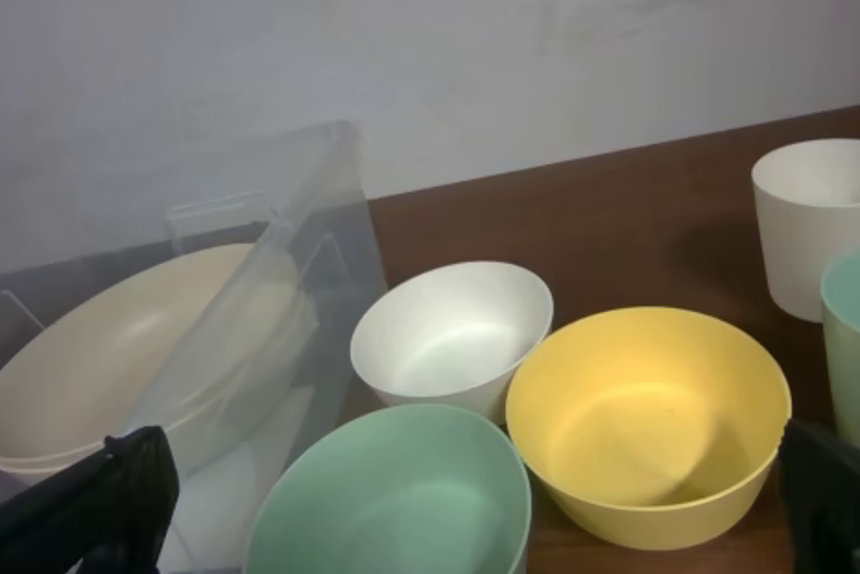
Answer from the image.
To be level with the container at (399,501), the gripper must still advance 14 cm.
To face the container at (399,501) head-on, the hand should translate 3 cm to the left and 17 cm down.
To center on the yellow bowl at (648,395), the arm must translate right.
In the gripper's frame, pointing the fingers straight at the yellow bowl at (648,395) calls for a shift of 10 cm to the right and 14 cm down.
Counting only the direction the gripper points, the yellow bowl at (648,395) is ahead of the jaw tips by 18 cm.
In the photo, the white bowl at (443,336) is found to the left of the gripper.
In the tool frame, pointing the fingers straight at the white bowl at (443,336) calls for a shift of 1 cm to the left and 15 cm down.
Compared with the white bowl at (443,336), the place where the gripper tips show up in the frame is lower.
